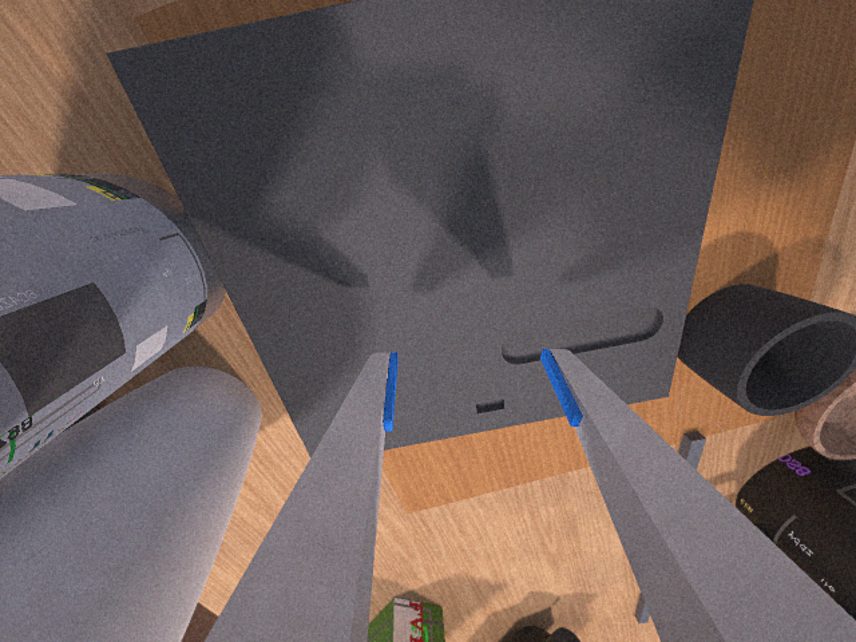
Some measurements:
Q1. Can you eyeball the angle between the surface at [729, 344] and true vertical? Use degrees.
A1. 1°

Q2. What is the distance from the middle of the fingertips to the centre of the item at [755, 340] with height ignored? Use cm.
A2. 13.8 cm

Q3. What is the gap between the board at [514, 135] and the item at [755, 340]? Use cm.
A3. 0.6 cm

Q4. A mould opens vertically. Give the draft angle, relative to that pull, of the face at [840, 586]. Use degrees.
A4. 1°

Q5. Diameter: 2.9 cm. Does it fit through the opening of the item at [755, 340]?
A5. yes

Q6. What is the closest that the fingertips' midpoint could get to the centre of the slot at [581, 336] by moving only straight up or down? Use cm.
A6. 5.8 cm

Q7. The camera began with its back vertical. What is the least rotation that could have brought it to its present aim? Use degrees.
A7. 64°

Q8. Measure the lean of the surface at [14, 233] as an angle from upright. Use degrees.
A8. 0°

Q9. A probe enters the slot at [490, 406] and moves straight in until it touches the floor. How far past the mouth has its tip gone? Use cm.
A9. 0.3 cm

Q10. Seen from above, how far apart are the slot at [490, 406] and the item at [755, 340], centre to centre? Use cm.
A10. 12.3 cm

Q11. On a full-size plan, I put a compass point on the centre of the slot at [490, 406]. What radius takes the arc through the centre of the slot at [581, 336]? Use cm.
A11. 5.4 cm

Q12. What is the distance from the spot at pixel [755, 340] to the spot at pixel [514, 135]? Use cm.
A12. 12.3 cm

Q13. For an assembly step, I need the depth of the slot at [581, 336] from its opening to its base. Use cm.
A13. 0.3 cm

